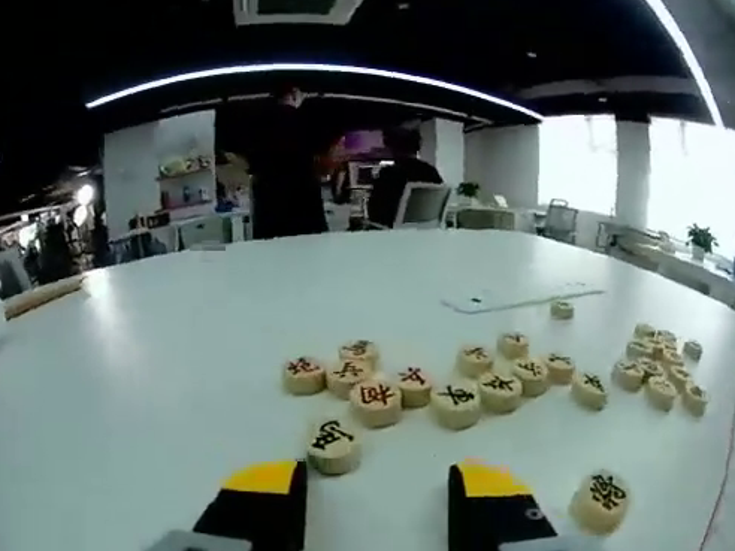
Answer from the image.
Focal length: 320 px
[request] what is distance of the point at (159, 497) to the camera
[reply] In camera coordinates, the point at (159, 497) has a depth of 87 millimeters.
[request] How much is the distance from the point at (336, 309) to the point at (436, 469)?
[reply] As the crow flies, the point at (336, 309) to the point at (436, 469) is 201 millimeters.
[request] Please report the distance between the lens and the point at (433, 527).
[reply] The estimated depth of the point at (433, 527) from the camera is 86 millimeters.
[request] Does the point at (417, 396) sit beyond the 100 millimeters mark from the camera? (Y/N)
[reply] Y
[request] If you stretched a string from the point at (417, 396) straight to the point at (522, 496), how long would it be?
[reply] The point at (417, 396) and the point at (522, 496) sit about 92 millimeters from each other.
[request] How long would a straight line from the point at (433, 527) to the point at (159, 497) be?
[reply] The actual distance between the point at (433, 527) and the point at (159, 497) is close to 116 millimeters.
